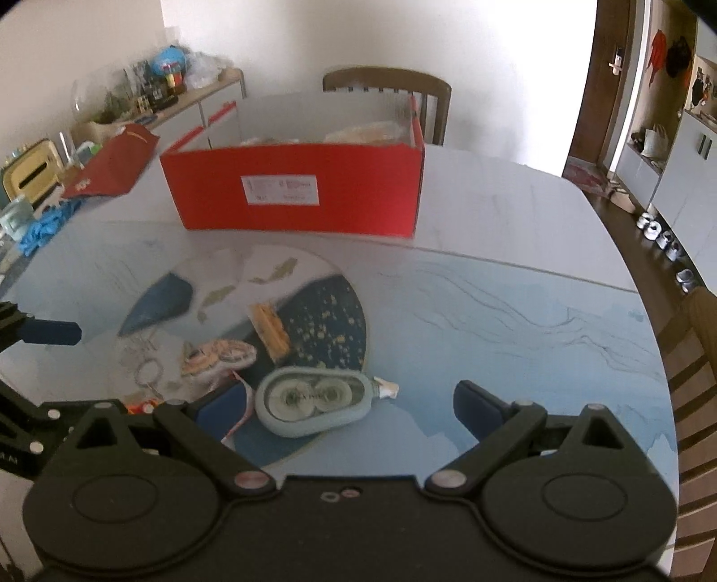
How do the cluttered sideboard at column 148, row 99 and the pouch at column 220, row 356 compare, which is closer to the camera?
the pouch
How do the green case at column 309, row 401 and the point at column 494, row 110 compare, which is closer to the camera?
the green case at column 309, row 401
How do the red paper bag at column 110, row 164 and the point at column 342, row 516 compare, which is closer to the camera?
the point at column 342, row 516
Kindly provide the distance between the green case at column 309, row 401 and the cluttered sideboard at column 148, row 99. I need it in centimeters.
119.4 cm
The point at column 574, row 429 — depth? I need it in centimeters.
6.8 cm
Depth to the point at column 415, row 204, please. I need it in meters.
0.307 m
